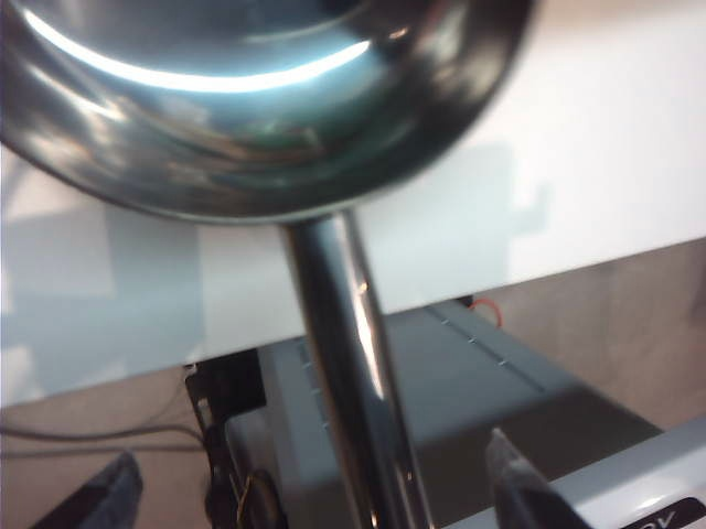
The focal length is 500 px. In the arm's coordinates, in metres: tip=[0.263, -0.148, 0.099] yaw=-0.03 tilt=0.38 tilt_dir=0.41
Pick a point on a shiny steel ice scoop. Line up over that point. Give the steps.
Shiny steel ice scoop: at (265, 98)
Going straight down, the gripper lands at: (255, 301)
Offset right in the picture ≈ 0.005 m
Offset up in the picture ≈ 0.064 m
Picture right, in the arm's axes = (cos(yaw), sin(yaw)) = (cos(-0.03), sin(-0.03)) = (1.000, -0.030)
Picture up, in the arm's axes = (-sin(yaw), cos(yaw)) = (0.030, 1.000)
Move = offset right * picture right + offset up * picture up = 0.005 * (1.000, -0.030) + 0.064 * (0.030, 1.000) = (0.007, 0.064) m
Target = tip + move = (0.263, -0.148) + (0.007, 0.064) = (0.270, -0.084) m
Distance to move = sqrt(0.007^2 + 0.064^2) = 0.064 m
Already lined up (within 0.02 m)? 0.064 >= 0.02, so no
